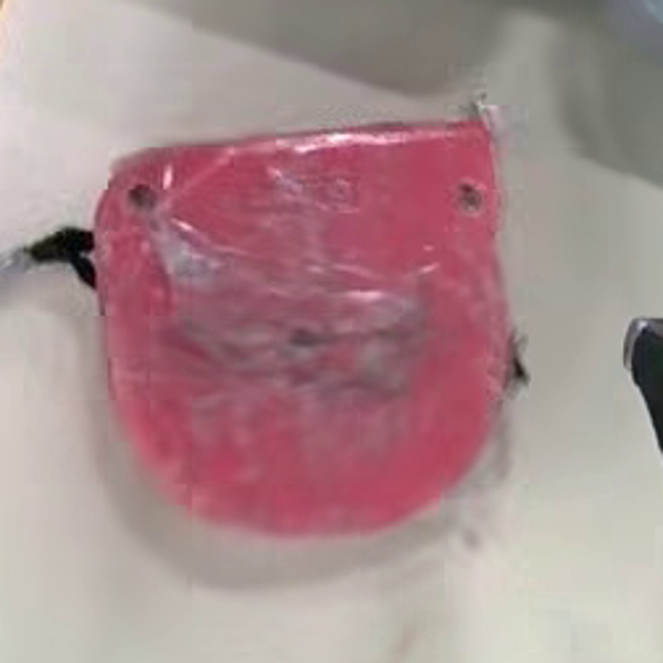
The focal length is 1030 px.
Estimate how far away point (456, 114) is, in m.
0.155
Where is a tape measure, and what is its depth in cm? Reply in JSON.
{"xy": [303, 317], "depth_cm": 14.1}
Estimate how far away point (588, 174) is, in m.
0.154
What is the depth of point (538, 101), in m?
0.154
